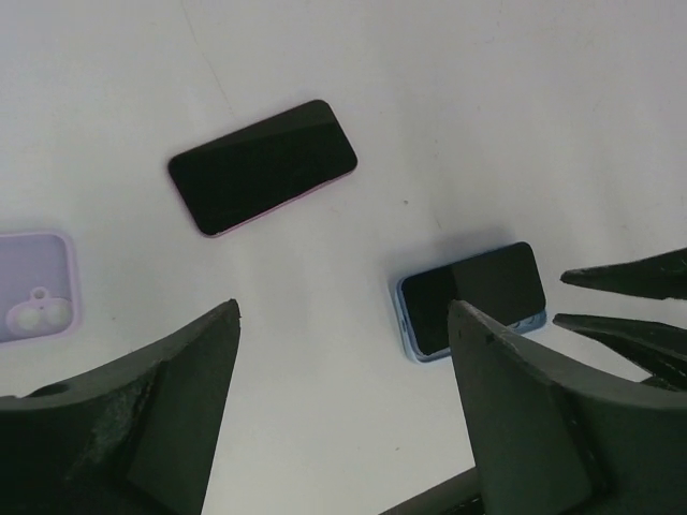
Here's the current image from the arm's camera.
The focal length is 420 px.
Tell me if the pink-edged phone is wider than 10 centimetres. Answer in JSON.
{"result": false}
Find the distance between the blue case @ 404,317 and the camera. [cm] Round it. Answer in JSON.
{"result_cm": 36}
Find the distance between the lilac case @ 32,267 and the blue case @ 404,317. [cm] Round it. Answer in JSON.
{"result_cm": 28}
Tell me the distance from the viewpoint to the lilac case @ 32,267. [cm] Round it. Answer in JSON.
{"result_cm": 29}
What is the true length of the pink-edged phone, not its size in pixels? [cm] Round it. Answer in JSON.
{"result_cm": 15}
